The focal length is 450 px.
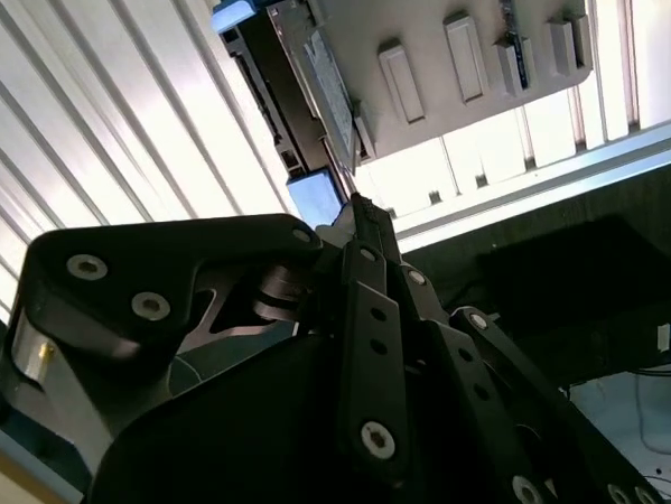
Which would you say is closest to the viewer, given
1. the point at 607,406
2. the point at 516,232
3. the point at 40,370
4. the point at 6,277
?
the point at 40,370

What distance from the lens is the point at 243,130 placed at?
34.9cm

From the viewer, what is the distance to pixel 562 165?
356 millimetres

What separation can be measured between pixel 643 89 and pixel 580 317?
2.789ft

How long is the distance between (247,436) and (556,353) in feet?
3.87

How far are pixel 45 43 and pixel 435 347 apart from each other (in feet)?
1.19

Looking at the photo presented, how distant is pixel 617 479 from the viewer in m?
0.09

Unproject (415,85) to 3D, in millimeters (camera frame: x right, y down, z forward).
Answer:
(56, -117, 313)

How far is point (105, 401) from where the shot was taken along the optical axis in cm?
7.1

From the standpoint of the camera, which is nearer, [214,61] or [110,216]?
[214,61]

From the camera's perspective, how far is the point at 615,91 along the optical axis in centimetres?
32.5

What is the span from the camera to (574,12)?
0.29m

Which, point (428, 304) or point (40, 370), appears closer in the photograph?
point (40, 370)

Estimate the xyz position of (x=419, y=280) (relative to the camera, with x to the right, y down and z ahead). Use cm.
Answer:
(2.4, 0.8, 12.9)

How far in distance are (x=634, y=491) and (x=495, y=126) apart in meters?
0.30

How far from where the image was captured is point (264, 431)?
0.07 meters

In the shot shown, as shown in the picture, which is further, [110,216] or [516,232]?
[516,232]

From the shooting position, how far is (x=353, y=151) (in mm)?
259

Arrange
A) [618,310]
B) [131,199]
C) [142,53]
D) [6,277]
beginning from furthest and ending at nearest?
[618,310], [6,277], [131,199], [142,53]

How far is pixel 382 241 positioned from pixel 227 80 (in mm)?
242

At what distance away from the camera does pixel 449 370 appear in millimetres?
90

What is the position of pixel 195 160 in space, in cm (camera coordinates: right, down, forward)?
(-11.5, -7.5, 36.3)

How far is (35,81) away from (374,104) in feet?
0.84
